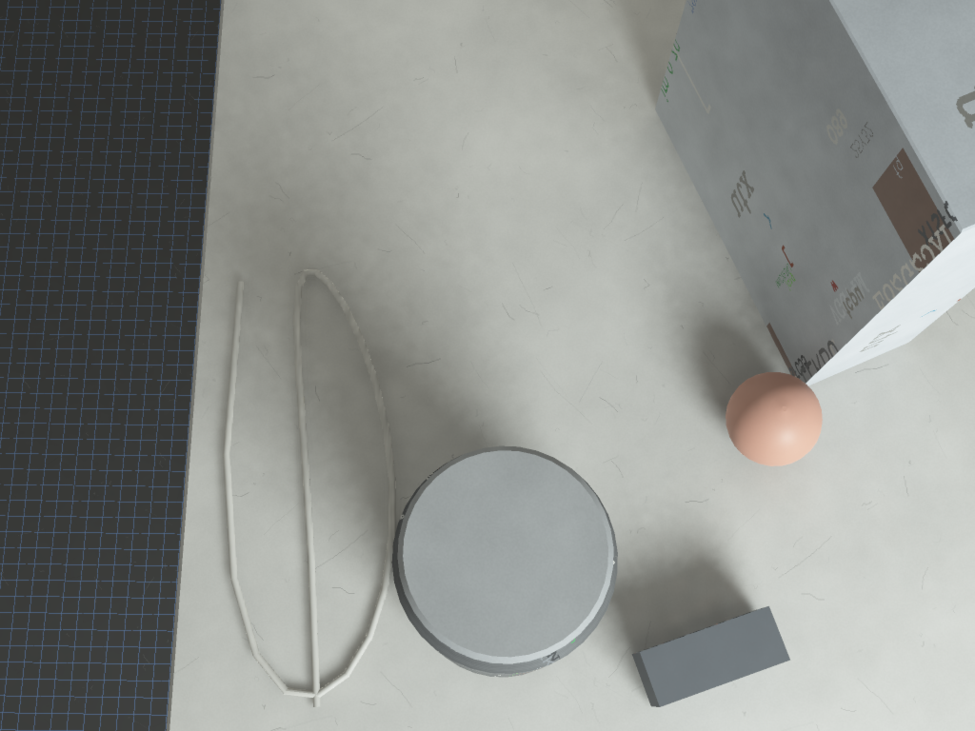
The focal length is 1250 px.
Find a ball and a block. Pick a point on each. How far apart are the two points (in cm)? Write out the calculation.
Ball: at (774, 419), depth ≈ 54.4 cm
Block: at (710, 657), depth ≈ 53.1 cm
Difference across the image ≈ 10.5 cm
Depth difference = 54.4 − 53.1 = 1.3 cm
Distance = √(difference across the image² + depth difference²) = √(10.5² + 1.3²) = 10.6 cm
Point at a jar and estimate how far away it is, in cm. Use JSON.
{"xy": [505, 561], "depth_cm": 43.1}
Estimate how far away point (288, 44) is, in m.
0.64
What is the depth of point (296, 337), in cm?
59.4
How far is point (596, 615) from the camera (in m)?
0.44
